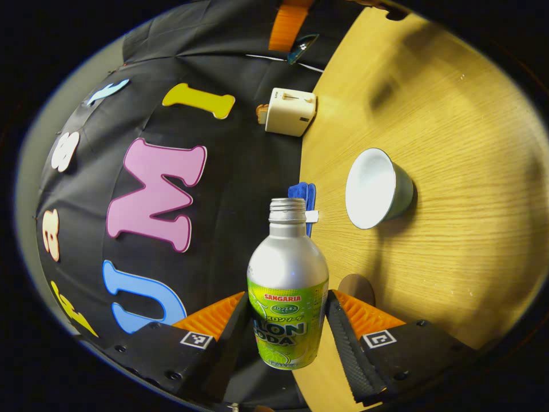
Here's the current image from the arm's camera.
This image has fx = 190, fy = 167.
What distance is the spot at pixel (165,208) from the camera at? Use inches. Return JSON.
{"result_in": 18.4}
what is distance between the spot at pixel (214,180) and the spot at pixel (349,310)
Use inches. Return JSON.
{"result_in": 20.5}
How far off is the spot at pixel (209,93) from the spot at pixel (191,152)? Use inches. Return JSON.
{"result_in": 12.3}
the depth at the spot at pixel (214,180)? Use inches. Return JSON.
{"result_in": 20.9}
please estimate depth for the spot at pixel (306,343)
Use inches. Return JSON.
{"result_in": 4.0}
